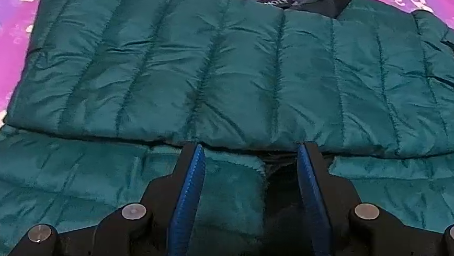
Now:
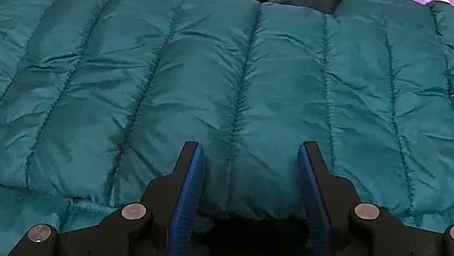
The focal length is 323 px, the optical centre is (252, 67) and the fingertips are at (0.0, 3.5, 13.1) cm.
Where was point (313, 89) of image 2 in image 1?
[326, 68]
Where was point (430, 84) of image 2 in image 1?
[411, 68]
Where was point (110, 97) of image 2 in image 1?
[183, 69]
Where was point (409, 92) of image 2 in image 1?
[395, 73]
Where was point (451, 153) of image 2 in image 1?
[427, 115]
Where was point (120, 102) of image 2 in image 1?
[191, 72]
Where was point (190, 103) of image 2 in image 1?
[244, 72]
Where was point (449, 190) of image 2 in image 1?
[427, 138]
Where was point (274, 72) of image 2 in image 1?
[298, 56]
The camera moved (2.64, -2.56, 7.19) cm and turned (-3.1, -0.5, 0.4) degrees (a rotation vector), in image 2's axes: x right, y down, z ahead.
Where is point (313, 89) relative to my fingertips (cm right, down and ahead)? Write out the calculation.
In image 1: (326, 68)
Lens distortion: small
Without the rotation = (326, 68) rotated by (3.1, 0.5, -0.4) degrees = (329, 50)
Parallax in y = 50 - 89 = -39 px
Pixels from centre = 50 - 67 = -17 px
Depth = (focal length × move down - pixels from centre × move ahead) / parallax = (323 × (-2.56) - (-17) × 7.19) / (-39) = (-826.88 - (-122.23)) / (-39) = -704.65 / (-39) = 18.1 cm
Right of the camera = (x - centre x) × depth / focal length = (313 - 252) × 18.1 / 323 = 3.4 cm
Down from the camera = (y - centre y) × depth / focal length = (89 - 67) × 18.1 / 323 = 1.2 cm
Offset = (right, down, depth) - fingertips = (3.4, 1.2, 18.1) - (0.0, 3.5, 13.1) = (3.4, -2.3, 5.0) cm
Between the fingers? no
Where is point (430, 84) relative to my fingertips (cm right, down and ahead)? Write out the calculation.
In image 1: (411, 68)
Lens distortion: large, but it has little effect on this depth
Without the rotation = (411, 68) rotated by (3.1, 0.5, -0.4) degrees = (415, 49)
Parallax in y = 49 - 84 = -35 px
Pixels from centre = 49 - 67 = -18 px
Depth = (focal length × move down - pixels from centre × move ahead) / parallax = (323 × (-2.56) - (-18) × 7.19) / (-35) = (-826.88 - (-129.42)) / (-35) = -697.46 / (-35) = 19.9 cm
Right of the camera ≈ 12.3 cm
Down from the camera ≈ 1.1 cm
Offset = (right, down, depth) - fingertips = (12.3, 1.1, 19.9) - (0.0, 3.5, 13.1) = (12.3, -2.4, 6.8) cm
Between the fingers? no
